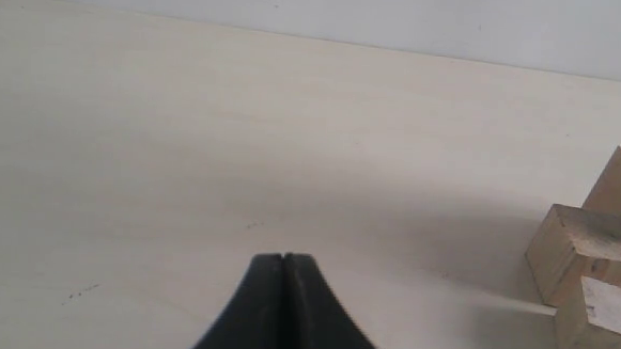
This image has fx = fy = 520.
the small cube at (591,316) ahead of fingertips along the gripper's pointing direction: 14.6cm.
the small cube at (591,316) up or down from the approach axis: Down.
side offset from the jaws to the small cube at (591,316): 17.2cm right.
